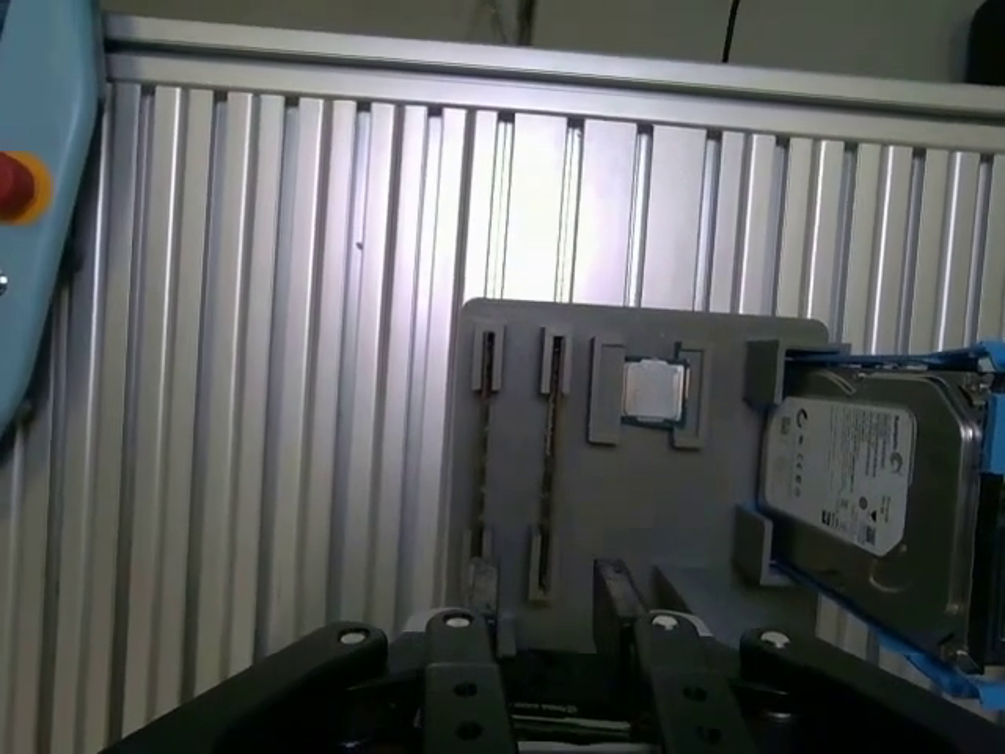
Width across the square silver chip, please. Measure in centimeters. Answer in JSON.
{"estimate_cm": 3.2}

Estimate the distance from the camera to the hard drive. Measure in centimeters. Answer in JSON.
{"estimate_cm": 25.7}

I need the actual distance from the hard drive located at (858, 487) to the square silver chip located at (657, 390), not the on-screen one. Measure in centimeters. Answer in JSON.
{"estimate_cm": 11.0}

